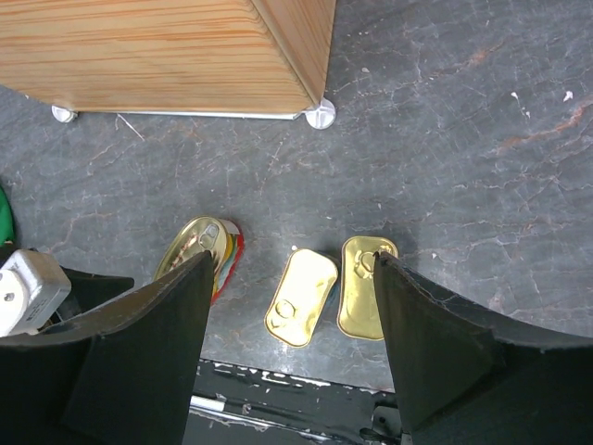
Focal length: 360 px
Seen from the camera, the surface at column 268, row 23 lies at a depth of 26.1 cm.
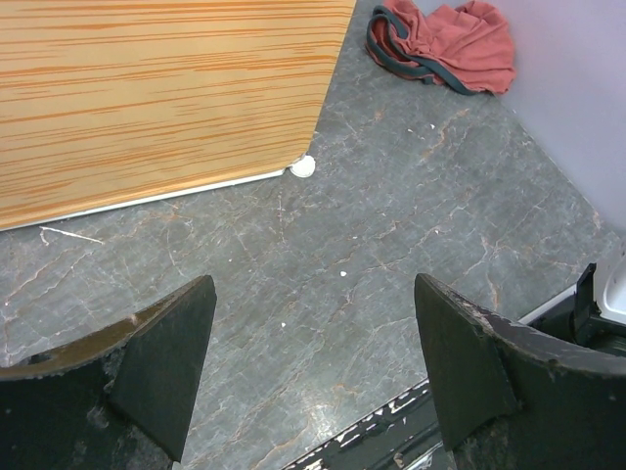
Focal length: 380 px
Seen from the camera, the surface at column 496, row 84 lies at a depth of 70.2 cm.
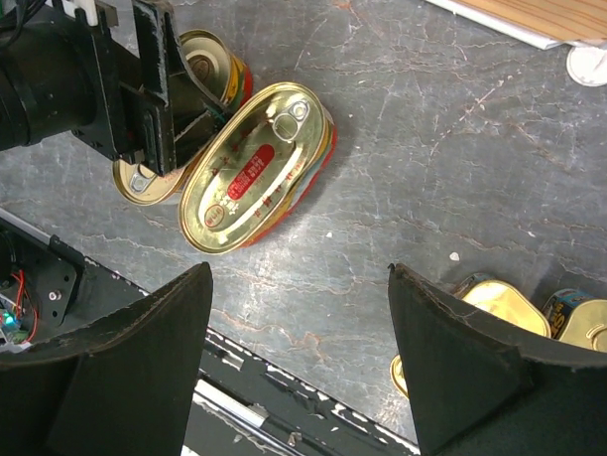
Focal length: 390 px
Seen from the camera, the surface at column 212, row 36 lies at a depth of 29.2 cm.
